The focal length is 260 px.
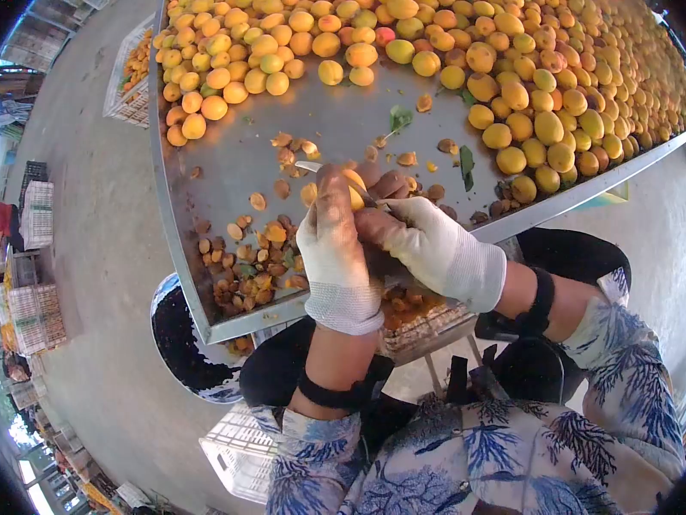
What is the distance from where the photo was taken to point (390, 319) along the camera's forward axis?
669 millimetres

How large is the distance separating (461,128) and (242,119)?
35.1 cm

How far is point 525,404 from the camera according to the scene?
239mm

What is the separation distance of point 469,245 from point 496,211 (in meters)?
0.174

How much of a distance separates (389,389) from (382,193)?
80.7cm

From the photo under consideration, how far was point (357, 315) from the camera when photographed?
8.08 inches

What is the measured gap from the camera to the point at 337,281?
0.200m

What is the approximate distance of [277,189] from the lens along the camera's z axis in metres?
0.360

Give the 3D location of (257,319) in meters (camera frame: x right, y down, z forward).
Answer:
(-0.113, 0.082, 0.329)

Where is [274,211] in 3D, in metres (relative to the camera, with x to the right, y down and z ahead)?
(-0.097, -0.066, 0.364)

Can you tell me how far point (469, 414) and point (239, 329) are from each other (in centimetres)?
32.3

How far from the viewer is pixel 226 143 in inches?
14.89

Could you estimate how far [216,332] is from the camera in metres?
0.339

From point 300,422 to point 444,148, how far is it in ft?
1.248

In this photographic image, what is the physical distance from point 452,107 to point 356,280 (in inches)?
12.30

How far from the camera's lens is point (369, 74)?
31.5cm

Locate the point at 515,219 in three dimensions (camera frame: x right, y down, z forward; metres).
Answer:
(0.211, -0.047, 0.271)

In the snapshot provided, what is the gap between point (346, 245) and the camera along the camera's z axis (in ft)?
0.644
